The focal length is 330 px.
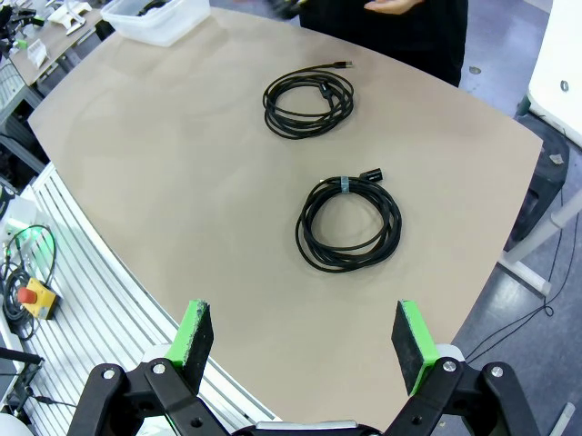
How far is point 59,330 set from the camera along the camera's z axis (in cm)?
61.9

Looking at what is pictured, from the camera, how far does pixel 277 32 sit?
2.140ft

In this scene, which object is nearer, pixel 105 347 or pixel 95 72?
pixel 105 347

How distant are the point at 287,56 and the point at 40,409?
1.01 metres

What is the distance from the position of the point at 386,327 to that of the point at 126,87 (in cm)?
75.2

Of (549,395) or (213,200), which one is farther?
(549,395)

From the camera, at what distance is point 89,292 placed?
642 mm

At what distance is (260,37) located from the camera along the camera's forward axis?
654 millimetres

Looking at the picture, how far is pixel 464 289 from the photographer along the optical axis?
0.39 metres

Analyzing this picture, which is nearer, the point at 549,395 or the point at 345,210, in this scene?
the point at 345,210

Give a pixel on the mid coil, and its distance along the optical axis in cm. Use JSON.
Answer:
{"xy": [271, 104], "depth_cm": 54.6}

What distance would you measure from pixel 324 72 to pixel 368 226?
0.32 m

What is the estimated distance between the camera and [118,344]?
0.58 m

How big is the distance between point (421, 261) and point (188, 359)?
14.61 inches

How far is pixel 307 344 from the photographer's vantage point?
39.3 centimetres

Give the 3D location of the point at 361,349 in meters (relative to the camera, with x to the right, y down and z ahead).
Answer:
(0.085, 0.152, 0.380)

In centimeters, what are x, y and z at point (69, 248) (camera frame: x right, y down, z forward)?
(-56.8, 5.8, 70.2)

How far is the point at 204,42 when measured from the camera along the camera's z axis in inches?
27.10
